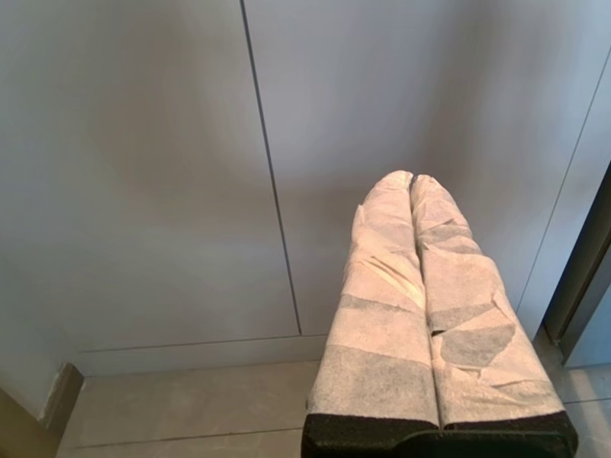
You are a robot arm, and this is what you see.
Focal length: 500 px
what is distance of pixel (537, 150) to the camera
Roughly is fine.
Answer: About 72 cm.
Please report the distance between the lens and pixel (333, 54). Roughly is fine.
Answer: About 61 cm.
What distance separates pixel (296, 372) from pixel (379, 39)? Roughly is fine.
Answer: About 76 cm.
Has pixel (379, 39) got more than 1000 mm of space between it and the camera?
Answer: No.
